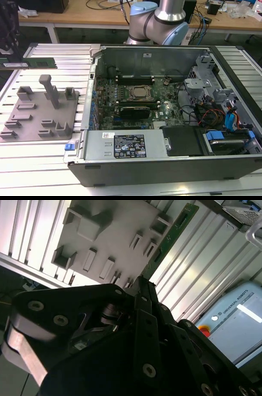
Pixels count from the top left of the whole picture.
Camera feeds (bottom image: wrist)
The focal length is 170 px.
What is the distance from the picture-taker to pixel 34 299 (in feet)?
0.25

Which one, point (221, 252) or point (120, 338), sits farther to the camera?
point (221, 252)

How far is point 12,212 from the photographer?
37.2 centimetres

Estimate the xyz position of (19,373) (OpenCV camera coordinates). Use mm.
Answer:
(-995, 669, 1516)

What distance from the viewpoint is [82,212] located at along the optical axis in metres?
0.34

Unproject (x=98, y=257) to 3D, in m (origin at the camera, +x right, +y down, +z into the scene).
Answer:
(-0.077, -0.097, 0.407)

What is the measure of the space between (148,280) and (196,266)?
0.29 metres

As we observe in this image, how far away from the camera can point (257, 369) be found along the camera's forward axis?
187.4 centimetres

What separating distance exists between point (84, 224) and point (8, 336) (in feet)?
0.67

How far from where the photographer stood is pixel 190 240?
384 millimetres

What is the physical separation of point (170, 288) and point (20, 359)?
40.5cm

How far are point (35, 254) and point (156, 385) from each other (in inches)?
18.00

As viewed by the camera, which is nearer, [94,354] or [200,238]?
[94,354]

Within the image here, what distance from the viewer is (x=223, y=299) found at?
423 millimetres

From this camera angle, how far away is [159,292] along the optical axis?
45.9cm

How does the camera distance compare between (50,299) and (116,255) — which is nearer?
(50,299)

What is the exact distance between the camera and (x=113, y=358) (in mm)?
71
